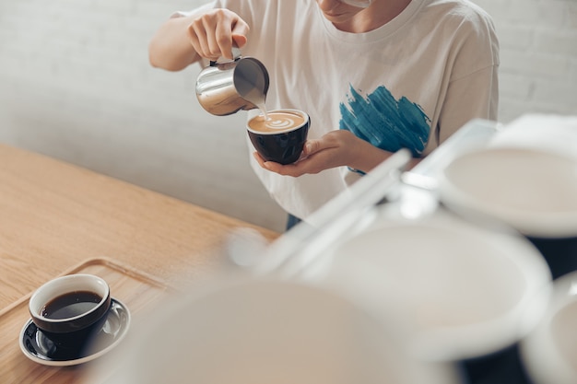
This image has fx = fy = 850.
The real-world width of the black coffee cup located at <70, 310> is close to 88 millimeters.
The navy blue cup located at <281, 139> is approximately 83 millimeters in width.
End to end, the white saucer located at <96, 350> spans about 138 millimeters.
